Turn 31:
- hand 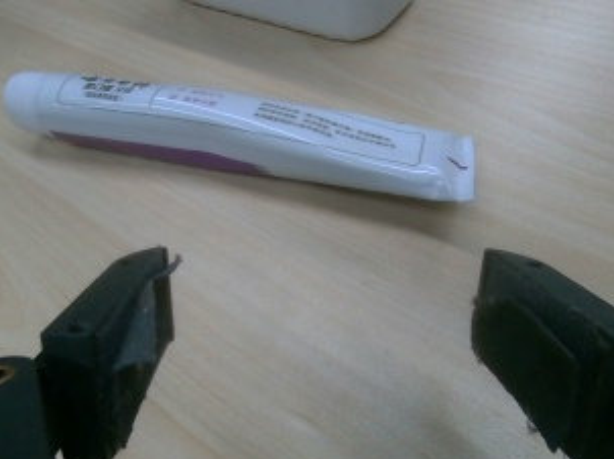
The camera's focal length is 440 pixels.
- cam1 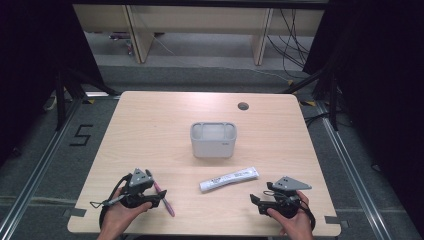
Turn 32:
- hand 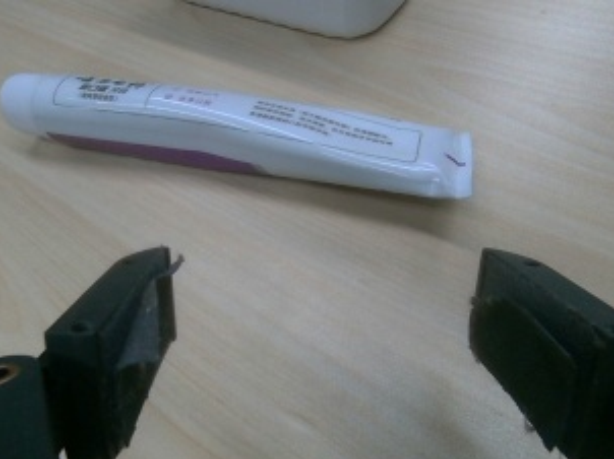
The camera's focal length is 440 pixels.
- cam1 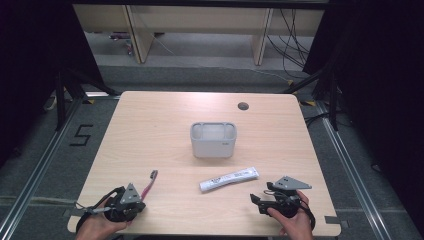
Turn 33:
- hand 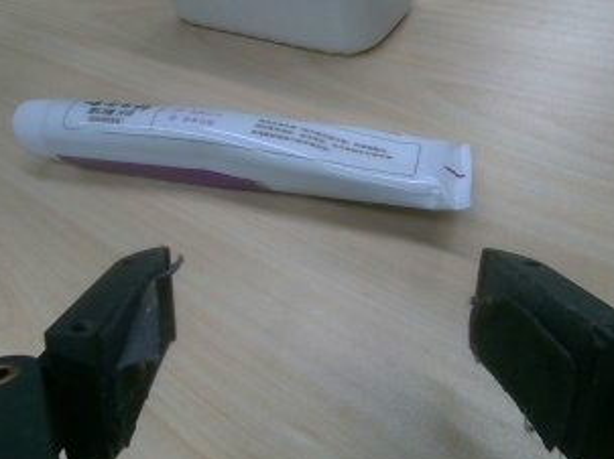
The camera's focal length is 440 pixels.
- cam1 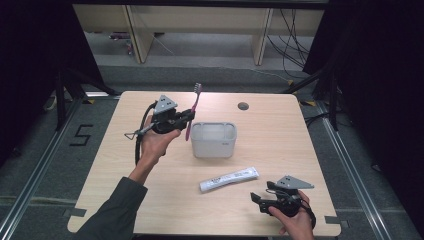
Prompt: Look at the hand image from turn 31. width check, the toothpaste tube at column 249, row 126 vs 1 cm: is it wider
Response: yes

